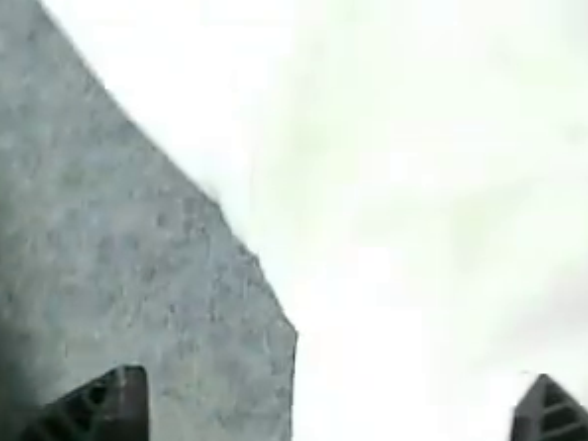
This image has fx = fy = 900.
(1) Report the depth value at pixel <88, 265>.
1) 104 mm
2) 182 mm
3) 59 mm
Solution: 2
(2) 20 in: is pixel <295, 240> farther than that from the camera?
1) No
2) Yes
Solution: 1
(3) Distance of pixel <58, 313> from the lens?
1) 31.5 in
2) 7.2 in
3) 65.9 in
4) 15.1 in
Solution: 2
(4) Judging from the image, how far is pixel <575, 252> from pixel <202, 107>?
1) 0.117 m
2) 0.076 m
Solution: 2
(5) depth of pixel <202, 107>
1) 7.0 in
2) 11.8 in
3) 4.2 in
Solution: 1
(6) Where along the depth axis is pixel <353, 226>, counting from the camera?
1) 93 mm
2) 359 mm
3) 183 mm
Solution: 3
